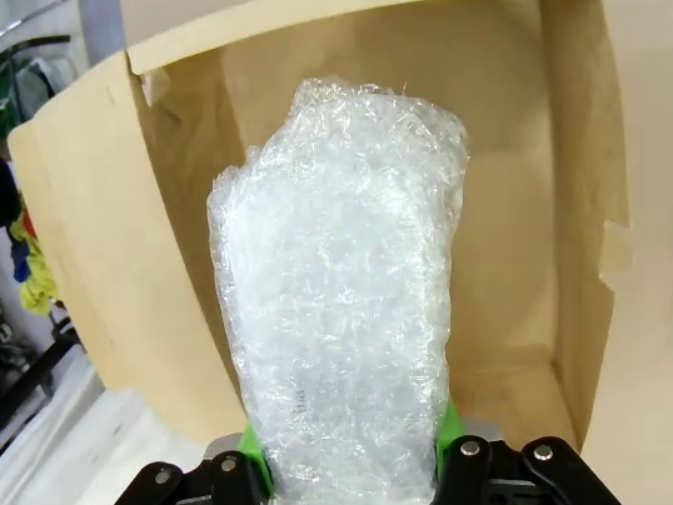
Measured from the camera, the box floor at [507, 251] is 25.6 cm away.
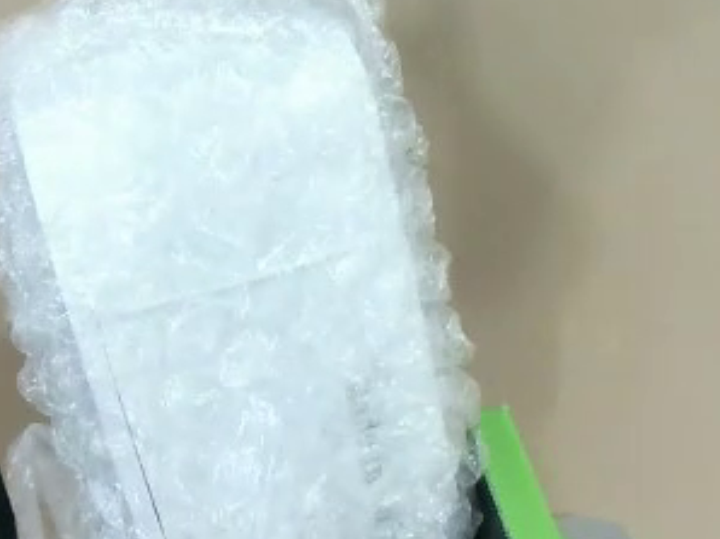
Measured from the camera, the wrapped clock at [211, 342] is 11.2 cm away.
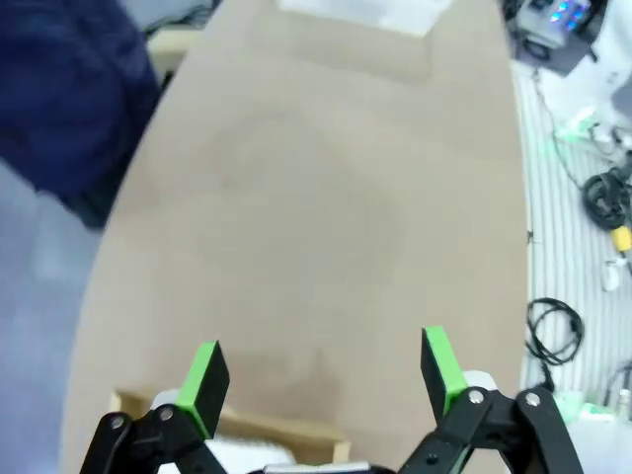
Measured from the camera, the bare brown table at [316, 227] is 46.1 cm away.
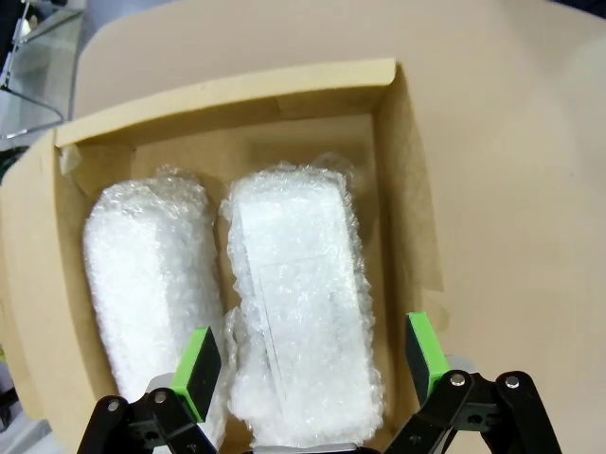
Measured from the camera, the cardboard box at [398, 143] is 16.5 cm away.
